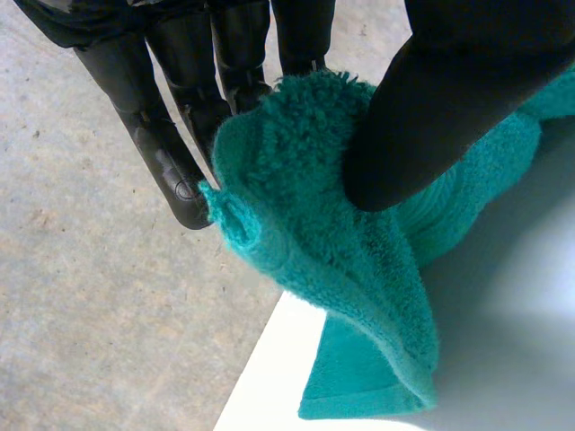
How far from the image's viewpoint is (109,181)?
23.22 inches

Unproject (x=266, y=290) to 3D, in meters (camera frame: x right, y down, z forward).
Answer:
(-0.041, 0.133, 0.651)

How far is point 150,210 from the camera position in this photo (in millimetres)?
605

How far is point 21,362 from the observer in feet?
1.731

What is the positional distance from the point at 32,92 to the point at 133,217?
0.842ft

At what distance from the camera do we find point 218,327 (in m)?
0.619

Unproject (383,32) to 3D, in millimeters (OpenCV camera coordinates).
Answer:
(214, -420, 791)

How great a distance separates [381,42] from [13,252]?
815mm

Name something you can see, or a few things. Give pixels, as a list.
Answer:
- towel (305, 225)

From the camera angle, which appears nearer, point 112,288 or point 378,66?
point 112,288

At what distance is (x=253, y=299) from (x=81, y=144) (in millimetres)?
396

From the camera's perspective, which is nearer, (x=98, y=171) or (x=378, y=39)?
(x=98, y=171)

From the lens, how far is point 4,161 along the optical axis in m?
0.547

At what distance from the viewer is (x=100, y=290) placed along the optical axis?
22.40 inches

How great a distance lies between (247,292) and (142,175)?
0.904ft

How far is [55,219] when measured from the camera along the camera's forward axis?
0.560 metres

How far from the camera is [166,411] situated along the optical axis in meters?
0.580
